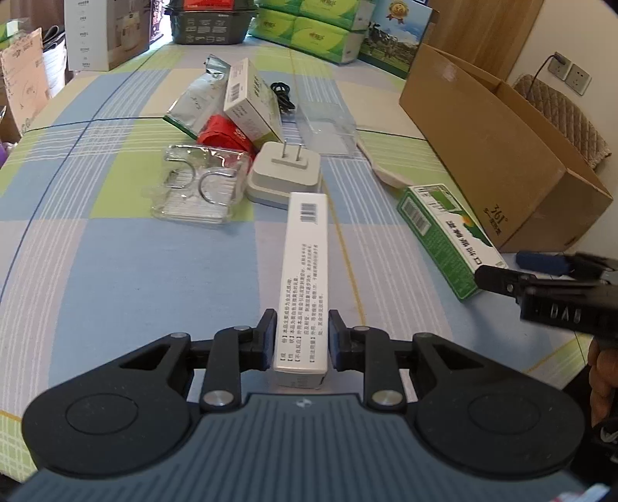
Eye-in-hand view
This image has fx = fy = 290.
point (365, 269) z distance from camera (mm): 225
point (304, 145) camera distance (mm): 318
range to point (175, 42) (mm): 475
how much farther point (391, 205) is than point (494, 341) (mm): 77
